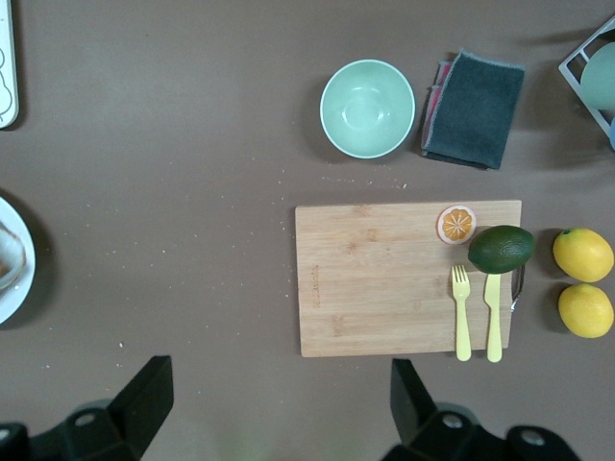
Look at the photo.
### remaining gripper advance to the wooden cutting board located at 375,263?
approx. 385 millimeters

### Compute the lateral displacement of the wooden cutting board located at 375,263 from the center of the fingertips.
right by 111 millimeters

